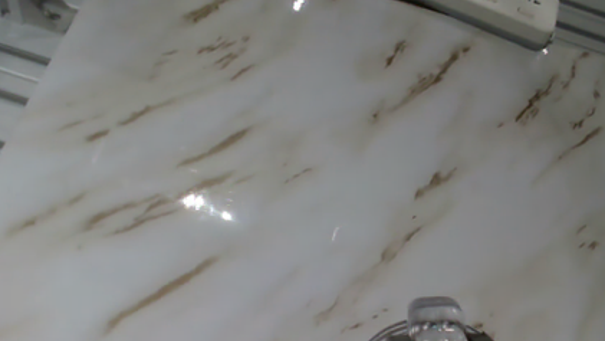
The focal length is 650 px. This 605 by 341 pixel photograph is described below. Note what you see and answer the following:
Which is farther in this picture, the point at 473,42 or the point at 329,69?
the point at 473,42

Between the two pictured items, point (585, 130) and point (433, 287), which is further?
point (585, 130)

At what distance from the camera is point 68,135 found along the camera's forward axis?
51.5cm

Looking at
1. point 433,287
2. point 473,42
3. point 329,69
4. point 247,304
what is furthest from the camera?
point 473,42

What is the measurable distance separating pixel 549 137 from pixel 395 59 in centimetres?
16.5

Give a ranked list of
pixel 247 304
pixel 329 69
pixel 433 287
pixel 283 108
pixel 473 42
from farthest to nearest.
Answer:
1. pixel 473 42
2. pixel 329 69
3. pixel 283 108
4. pixel 433 287
5. pixel 247 304

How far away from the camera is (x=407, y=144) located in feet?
1.88

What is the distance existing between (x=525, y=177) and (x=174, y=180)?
308 mm

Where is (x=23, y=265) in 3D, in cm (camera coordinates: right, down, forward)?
(-18.9, 6.5, 44.8)

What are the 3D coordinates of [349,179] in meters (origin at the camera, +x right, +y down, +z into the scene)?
(0.040, 0.007, 0.540)

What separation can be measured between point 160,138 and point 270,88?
111 mm

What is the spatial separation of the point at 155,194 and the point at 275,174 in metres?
0.10

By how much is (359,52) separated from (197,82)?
0.16 metres

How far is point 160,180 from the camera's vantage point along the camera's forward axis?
506 millimetres

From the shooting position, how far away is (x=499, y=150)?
0.59 m

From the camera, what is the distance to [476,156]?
0.58 meters

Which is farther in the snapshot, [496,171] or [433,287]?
[496,171]

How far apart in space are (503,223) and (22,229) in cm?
37.5

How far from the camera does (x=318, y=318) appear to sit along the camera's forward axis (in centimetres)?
46.3

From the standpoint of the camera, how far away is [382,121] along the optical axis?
58.5 cm

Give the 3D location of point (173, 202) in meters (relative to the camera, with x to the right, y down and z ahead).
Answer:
(-0.098, 0.024, 0.497)

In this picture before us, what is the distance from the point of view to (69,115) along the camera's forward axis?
526mm

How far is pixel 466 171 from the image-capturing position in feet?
1.86
